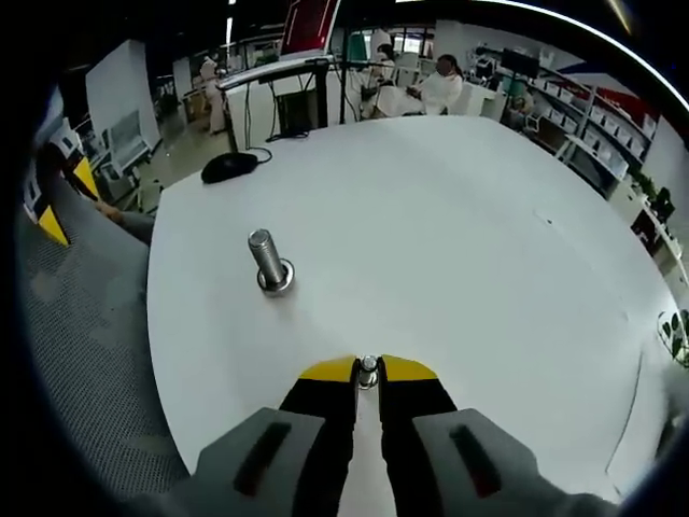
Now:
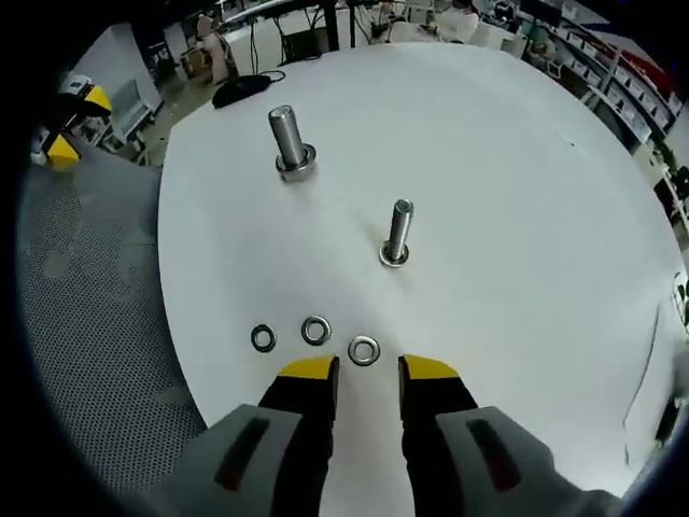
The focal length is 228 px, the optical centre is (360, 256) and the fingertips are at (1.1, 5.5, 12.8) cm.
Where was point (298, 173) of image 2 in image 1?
[278, 292]
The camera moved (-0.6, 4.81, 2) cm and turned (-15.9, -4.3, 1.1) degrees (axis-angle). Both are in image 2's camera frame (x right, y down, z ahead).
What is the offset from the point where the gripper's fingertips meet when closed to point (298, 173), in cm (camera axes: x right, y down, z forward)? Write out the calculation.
In image 1: (278, 292)
Lens distortion: too large to triangulate
Depth ≈ 17.8 cm
Right of the camera ≈ -5.2 cm
Down from the camera ≈ -6.9 cm
Offset = (right, down, depth) - fingertips = (-5.2, -6.9, 17.8) - (1.1, 5.5, 12.8) = (-6.3, -12.4, 5.0) cm
If I closed now, would that point be between the fingertips? no
